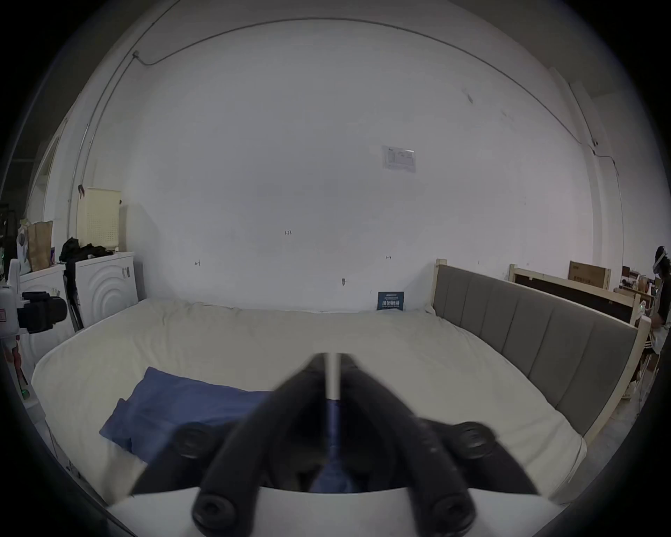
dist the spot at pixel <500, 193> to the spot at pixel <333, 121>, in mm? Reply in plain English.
Measured in 3D, the distance from the spot at pixel <500, 193> to the spot at pixel <333, 121> is 1407mm.
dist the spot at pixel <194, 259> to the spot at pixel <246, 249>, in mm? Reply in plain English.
Measured in 3D, the distance from the spot at pixel <194, 259> to the spot at pixel <246, 249> is 413mm.
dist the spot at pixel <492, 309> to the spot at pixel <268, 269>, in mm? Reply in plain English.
Measured in 3D, the distance from the spot at pixel <492, 309> to the spot at pixel <268, 269> is 1184mm.
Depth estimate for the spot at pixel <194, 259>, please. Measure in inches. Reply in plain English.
The spot at pixel <194, 259> has a depth from the camera of 44.3in.
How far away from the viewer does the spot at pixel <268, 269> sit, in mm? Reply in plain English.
In this image, the depth of the spot at pixel <268, 269> is roughly 1166mm.
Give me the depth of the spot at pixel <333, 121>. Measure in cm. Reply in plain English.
The spot at pixel <333, 121> is at a depth of 104.8cm.
